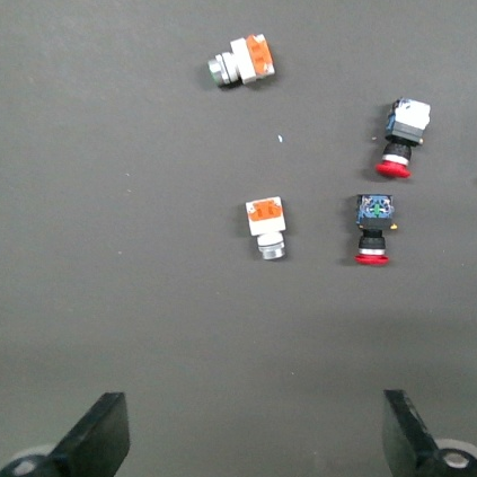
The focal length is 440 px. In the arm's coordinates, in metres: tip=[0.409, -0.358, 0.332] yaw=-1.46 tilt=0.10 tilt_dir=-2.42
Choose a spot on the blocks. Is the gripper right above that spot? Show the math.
Blocks: at (244, 63)
Where the gripper would land: (258, 259)
Gap right in the image ≈ -0.008 m
Gap up in the image ≈ 0.204 m
Image right, in the arm's axes = (cos(yaw), sin(yaw)) = (cos(-1.46), sin(-1.46)) = (0.111, -0.994)
Image up, in the arm's axes = (-sin(yaw), cos(yaw)) = (0.994, 0.111)
Move = gap right × image right + gap up × image up = -0.008 × (0.111, -0.994) + 0.204 × (0.994, 0.111) = (0.202, 0.031) m
Target = tip + move = (0.409, -0.358) + (0.202, 0.031) = (0.611, -0.327) m
Length of the move = √(0.202² + 0.031²) = 0.204 m
Lined up (within 0.02 m)? 0.204 ≥ 0.02, so no
